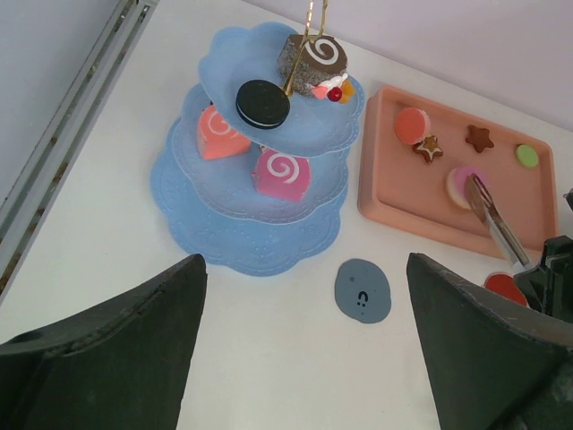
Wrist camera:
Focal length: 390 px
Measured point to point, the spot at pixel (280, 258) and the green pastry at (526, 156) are 48.8 cm apart.
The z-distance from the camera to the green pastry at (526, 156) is 65.4 cm.
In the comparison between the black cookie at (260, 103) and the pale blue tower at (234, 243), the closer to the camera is the black cookie.
